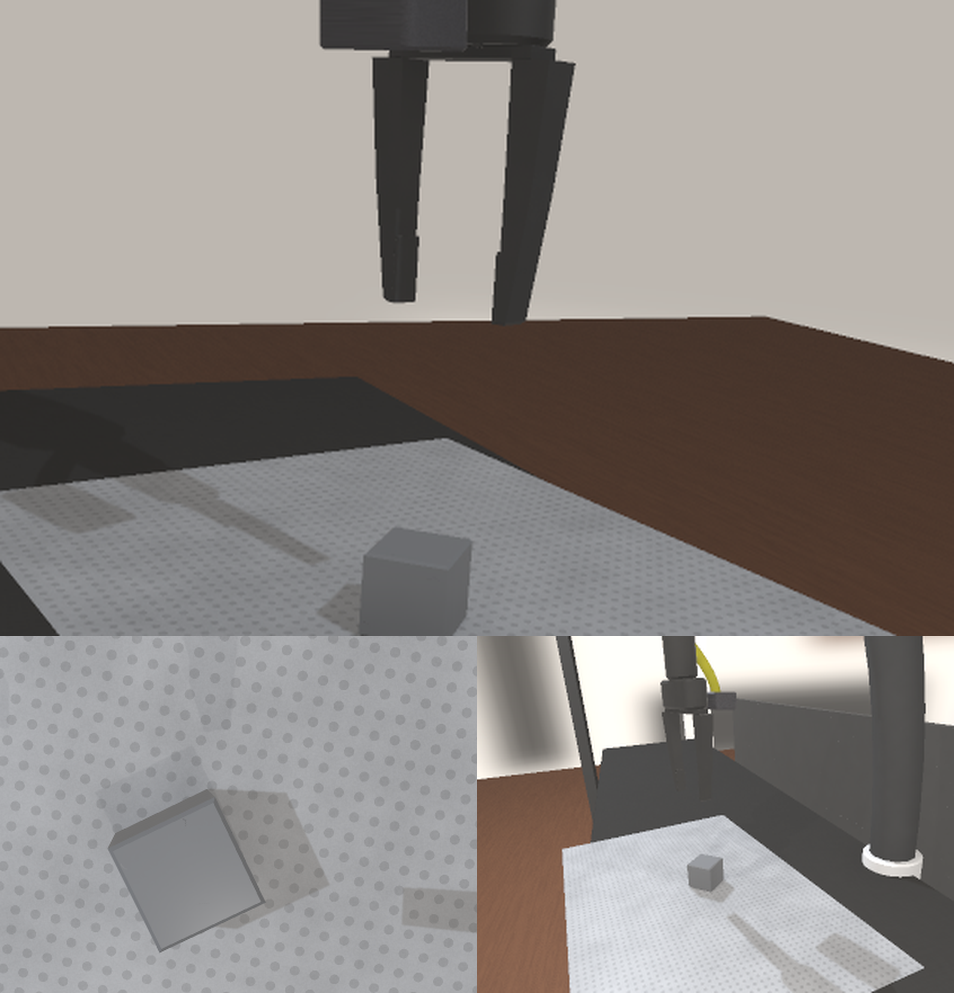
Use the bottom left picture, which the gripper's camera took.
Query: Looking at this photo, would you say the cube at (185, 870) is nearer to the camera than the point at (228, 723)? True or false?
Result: true
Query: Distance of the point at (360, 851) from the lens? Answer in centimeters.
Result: Close to 27.4 cm.
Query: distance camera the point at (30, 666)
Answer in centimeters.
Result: Roughly 25.0 cm.
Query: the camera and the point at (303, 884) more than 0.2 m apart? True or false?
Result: true
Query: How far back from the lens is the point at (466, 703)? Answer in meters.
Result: Estimated at 0.272 m.
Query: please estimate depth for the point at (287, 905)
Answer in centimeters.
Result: Somewhere near 27.3 cm.
